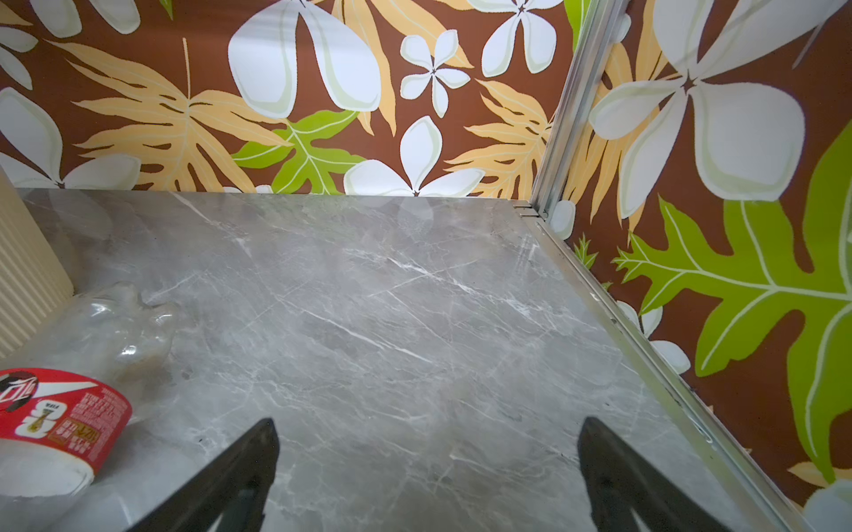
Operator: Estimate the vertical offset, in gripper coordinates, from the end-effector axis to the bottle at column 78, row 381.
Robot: Down 3.1 cm.
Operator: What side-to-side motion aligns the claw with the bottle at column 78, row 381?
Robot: Left 17.5 cm.
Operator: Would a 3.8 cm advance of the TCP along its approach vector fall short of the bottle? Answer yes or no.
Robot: Yes.
